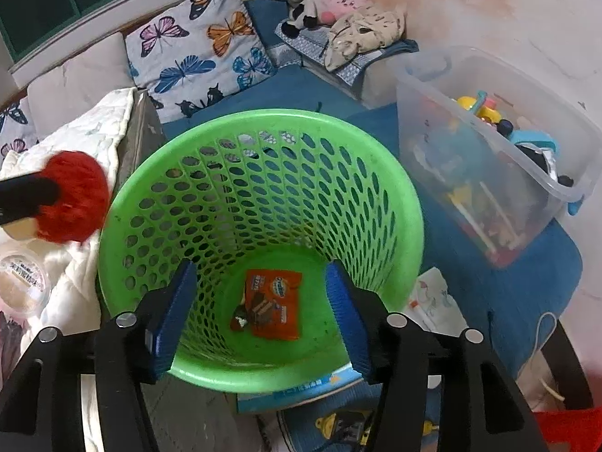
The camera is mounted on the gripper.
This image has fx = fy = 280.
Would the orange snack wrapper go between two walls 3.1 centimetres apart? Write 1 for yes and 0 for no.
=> 0
